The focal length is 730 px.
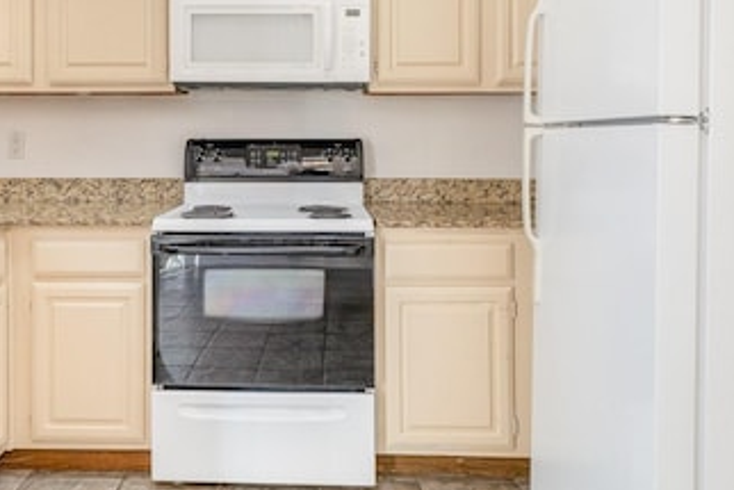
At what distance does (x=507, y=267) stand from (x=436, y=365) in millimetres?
418

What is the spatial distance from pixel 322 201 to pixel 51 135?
3.90ft

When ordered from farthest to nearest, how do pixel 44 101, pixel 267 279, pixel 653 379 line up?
pixel 44 101
pixel 267 279
pixel 653 379

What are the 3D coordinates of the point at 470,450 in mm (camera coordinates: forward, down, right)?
(2744, 696, 339)

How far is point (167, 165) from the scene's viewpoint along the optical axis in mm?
2995

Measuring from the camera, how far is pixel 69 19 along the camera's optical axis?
2577mm

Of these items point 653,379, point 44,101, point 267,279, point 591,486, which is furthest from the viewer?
point 44,101

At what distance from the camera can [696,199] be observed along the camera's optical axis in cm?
148

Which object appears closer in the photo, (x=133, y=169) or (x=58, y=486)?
(x=58, y=486)

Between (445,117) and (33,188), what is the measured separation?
1766 mm

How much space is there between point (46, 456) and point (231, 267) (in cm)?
99

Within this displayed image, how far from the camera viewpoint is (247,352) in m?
2.49

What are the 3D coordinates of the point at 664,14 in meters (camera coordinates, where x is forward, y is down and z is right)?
(1.43, -0.44, 0.55)

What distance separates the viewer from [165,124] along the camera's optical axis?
2.97 meters

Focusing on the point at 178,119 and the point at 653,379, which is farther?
the point at 178,119

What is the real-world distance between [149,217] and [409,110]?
1.16 meters

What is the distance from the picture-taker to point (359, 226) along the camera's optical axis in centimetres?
249

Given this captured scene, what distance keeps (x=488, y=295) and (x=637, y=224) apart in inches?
44.9

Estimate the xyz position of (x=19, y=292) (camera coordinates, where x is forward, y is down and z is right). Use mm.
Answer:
(2473, 173, -1225)

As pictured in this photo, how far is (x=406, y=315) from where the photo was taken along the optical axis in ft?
8.68

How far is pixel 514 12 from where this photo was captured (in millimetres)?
2747

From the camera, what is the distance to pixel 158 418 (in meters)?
2.52
